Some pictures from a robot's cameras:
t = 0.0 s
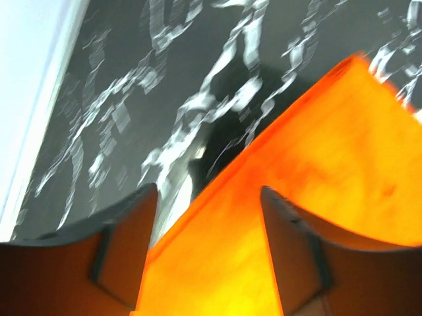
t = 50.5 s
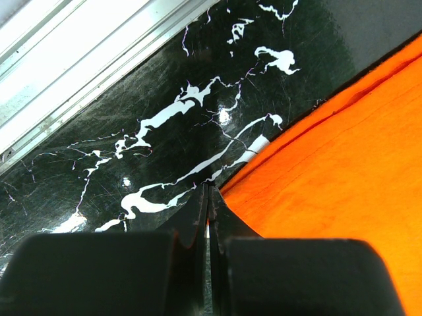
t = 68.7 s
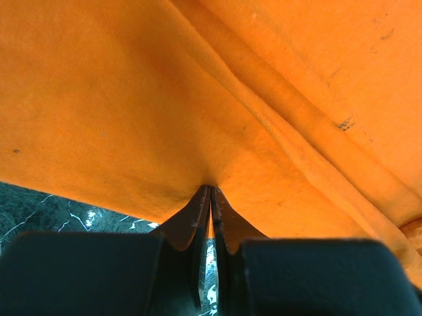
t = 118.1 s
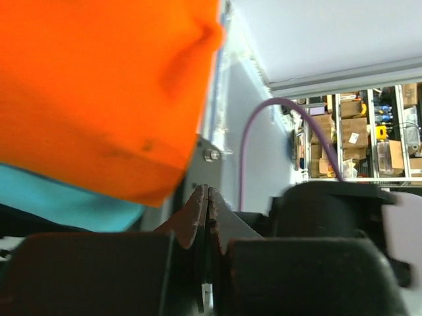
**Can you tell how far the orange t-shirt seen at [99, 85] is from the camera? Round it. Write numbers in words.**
eleven centimetres

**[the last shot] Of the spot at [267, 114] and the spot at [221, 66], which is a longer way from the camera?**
the spot at [267, 114]

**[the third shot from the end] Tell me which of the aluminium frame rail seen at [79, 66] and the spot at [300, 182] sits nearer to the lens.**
the aluminium frame rail seen at [79, 66]

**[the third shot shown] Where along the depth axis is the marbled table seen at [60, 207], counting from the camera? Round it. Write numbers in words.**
thirteen centimetres

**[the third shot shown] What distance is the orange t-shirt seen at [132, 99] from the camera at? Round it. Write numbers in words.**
eleven centimetres

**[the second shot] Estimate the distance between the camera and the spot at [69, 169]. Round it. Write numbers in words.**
fourteen centimetres

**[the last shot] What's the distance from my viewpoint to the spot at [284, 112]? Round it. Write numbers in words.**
sixty-three centimetres

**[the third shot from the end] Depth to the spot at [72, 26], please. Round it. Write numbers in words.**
eleven centimetres

